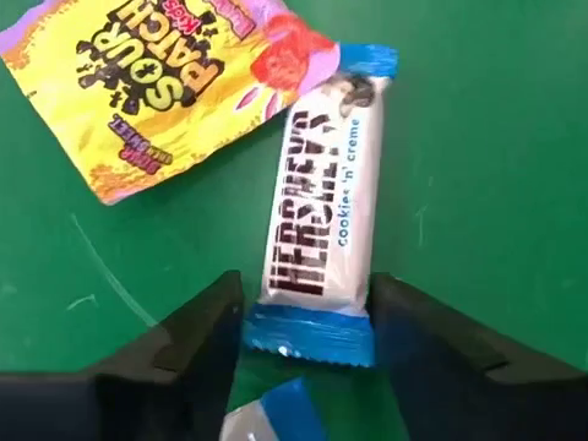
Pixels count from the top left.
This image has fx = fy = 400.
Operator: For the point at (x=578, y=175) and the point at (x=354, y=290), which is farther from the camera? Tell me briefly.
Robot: It would be the point at (x=578, y=175).
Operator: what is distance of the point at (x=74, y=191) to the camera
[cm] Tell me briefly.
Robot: Around 11.2 cm.
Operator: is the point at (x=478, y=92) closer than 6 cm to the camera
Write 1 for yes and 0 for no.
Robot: 0
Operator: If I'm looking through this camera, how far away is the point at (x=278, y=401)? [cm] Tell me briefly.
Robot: I'd estimate 10.2 cm.
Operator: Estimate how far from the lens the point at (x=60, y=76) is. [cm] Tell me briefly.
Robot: Looks like 10.8 cm.
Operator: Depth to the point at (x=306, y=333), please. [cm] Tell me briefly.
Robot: Estimated at 10.5 cm.
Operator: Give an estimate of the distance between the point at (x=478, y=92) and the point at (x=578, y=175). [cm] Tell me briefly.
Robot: roughly 4.1 cm
